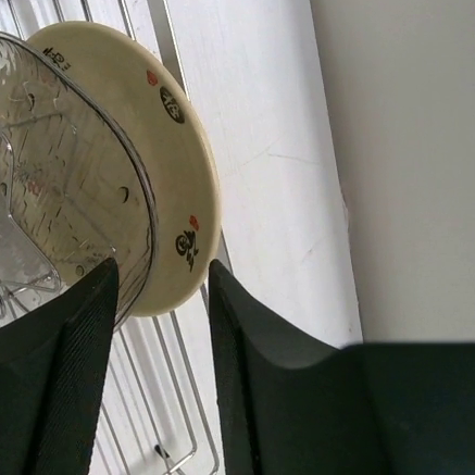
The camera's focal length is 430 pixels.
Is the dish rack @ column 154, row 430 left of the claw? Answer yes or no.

Yes.

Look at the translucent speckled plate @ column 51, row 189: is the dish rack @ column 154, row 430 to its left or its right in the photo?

Right.

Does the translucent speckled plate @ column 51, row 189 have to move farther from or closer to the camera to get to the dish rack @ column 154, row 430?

Farther.

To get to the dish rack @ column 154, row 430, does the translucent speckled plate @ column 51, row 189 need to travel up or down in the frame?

Down.

